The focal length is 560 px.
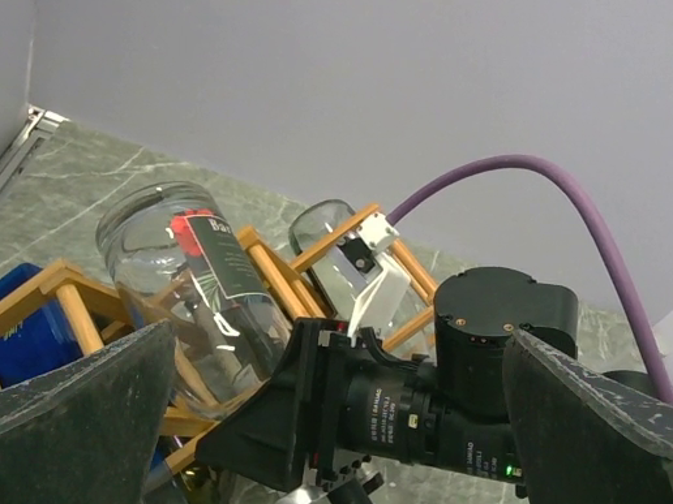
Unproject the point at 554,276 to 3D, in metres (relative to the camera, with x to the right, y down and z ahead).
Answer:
(0.410, 0.047, 1.037)

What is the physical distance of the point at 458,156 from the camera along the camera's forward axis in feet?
2.853

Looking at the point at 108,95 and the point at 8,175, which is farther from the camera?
the point at 108,95

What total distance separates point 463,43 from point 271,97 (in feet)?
0.903

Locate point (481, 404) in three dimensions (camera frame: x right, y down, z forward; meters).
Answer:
(0.074, 0.078, 0.281)

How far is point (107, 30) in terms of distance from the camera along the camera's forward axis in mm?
761

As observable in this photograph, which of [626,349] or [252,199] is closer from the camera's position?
[252,199]

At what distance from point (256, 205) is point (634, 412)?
2.682 ft

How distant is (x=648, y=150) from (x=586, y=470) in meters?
0.899

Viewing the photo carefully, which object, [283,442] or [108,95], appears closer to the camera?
[283,442]

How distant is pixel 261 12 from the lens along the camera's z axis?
737mm

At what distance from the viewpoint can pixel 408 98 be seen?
80.9 centimetres

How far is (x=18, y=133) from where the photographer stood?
0.825 metres

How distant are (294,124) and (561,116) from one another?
1.292 ft

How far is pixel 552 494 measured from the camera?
0.351 feet

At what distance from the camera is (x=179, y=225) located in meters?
0.386

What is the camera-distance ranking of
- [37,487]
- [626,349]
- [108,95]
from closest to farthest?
[37,487], [108,95], [626,349]

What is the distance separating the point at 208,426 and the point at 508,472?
0.214 m

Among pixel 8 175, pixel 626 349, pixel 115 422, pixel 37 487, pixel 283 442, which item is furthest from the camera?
pixel 626 349

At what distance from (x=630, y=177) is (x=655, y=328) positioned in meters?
0.408

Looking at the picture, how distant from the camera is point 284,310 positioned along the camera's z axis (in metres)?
0.454

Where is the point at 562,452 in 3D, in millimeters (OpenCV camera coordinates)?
(42, 38, 102)

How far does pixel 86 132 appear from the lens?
84.0 cm
